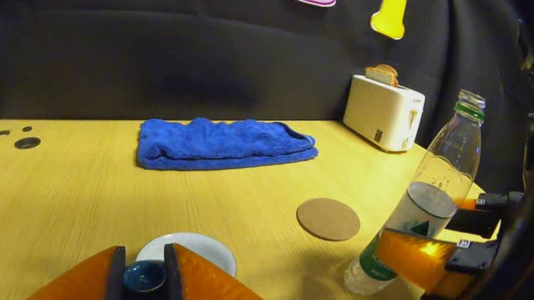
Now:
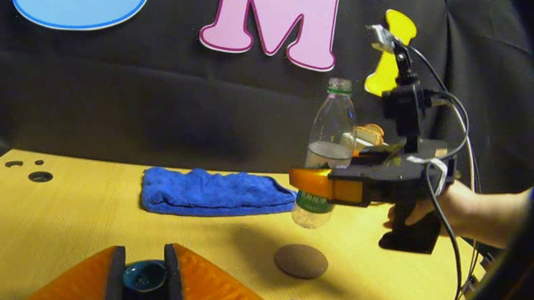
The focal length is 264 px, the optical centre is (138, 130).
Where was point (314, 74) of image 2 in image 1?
[315, 9]
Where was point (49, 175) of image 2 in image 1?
[37, 141]
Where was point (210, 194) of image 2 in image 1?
[215, 143]
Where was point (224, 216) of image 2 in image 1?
[233, 168]
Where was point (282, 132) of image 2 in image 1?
[289, 74]
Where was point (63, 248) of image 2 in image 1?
[48, 217]
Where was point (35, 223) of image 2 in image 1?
[20, 192]
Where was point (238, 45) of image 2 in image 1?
out of view
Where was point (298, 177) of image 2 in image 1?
moved
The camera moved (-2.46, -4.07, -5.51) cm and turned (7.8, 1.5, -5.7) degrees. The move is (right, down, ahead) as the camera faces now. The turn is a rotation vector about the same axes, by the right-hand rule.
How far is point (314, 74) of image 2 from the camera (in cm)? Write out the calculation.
Same point in image 1: (315, 9)
Lens distortion: too large to triangulate
Estimated depth ≈ 51.4 cm
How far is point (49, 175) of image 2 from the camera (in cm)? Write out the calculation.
Same point in image 1: (37, 141)
Lens distortion: too large to triangulate
Estimated depth ≈ 54.7 cm
